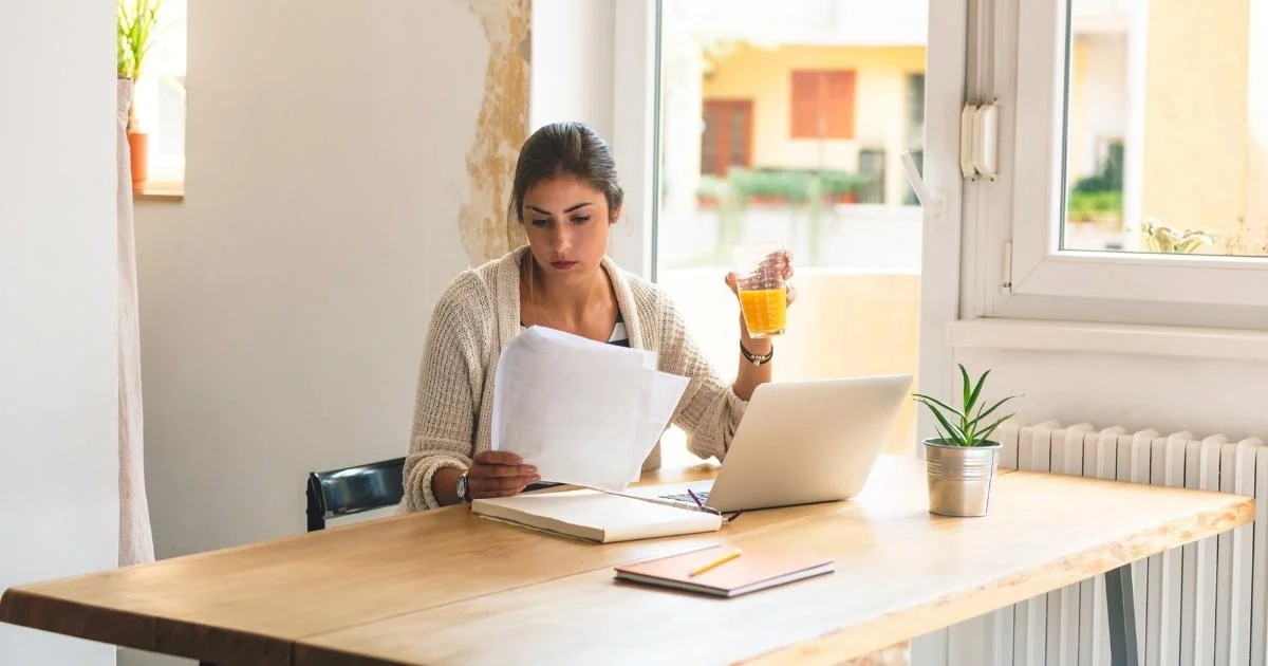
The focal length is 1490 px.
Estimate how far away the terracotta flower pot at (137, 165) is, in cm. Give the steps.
Edge pixels: (137, 130), (137, 193)
Physical size: about 14.5 cm
Size in the image = 193 - 130 = 63 px
Depth = focal length * physical size / size in the image = 1490 * 14.5 / 63 = 342.9 cm
